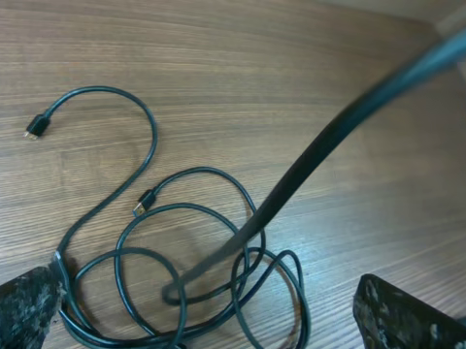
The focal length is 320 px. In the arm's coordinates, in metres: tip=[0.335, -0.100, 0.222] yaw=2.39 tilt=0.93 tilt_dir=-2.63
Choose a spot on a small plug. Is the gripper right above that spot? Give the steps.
Small plug: at (39, 124)
Going straight down, the gripper lands at: (114, 302)
Offset right in the image ~ -0.097 m
Offset up in the image ~ 0.165 m
Image right, in the arm's axes = (cos(yaw), sin(yaw)) = (cos(2.39), sin(2.39)) = (-0.731, 0.683)
Image up, in the arm's axes = (-sin(yaw), cos(yaw)) = (-0.683, -0.731)
Move = offset right * image right + offset up * image up = -0.097 * (-0.731, 0.683) + 0.165 * (-0.683, -0.731) = (-0.042, -0.187) m
Goal = tip + move = (0.335, -0.100) + (-0.042, -0.187) = (0.293, -0.287) m
Length of the move = sqrt((-0.042)**2 + (-0.187)**2) = 0.192 m
Lined up (within 0.02 m)? 0.192 >= 0.02, so no
